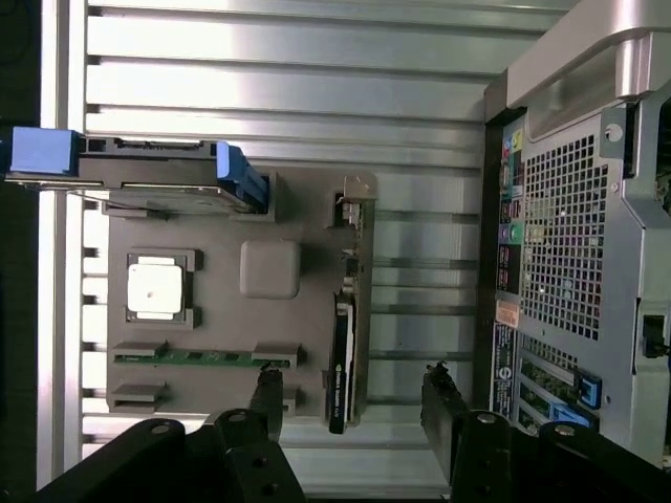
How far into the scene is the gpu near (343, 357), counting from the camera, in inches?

It's roughly 10.7 in from the lens.

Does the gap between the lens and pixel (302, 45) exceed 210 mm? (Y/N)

Y

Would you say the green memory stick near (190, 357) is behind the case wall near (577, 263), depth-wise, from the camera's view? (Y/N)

Y

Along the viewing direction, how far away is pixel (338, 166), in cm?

It's about 34.9 cm away.

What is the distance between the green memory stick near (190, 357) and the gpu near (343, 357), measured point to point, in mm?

roughly 133 mm

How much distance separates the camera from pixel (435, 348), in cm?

Somewhere near 35.6 cm.

